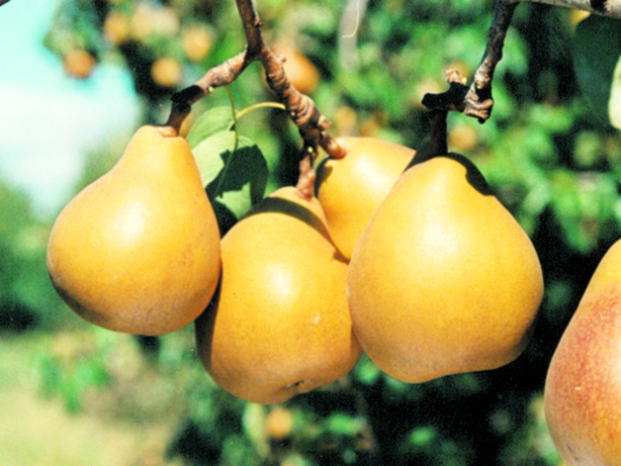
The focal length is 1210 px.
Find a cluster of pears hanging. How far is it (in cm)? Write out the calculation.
Location: (304, 266)
Edge pixels: (47, 252), (542, 284)
Apparent span = √((542 - 47)² + (284 - 252)²) = 496 px
Real span ≈ 18.8 cm
Depth = focal length × real span / apparent span = 1210 × 18.8 / 496 = 45.9 cm
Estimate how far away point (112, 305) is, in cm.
45.3
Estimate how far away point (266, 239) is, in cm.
47.8
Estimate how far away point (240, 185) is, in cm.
53.5
